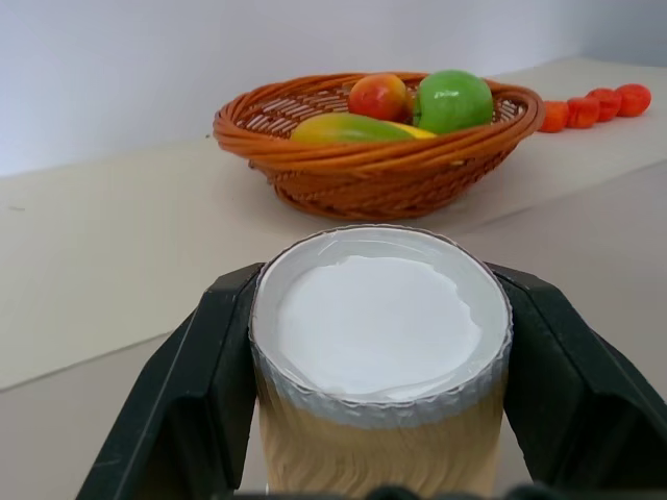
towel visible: nope
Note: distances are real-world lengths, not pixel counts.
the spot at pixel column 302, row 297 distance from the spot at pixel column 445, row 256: 0.032m
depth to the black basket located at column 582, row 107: not in this picture
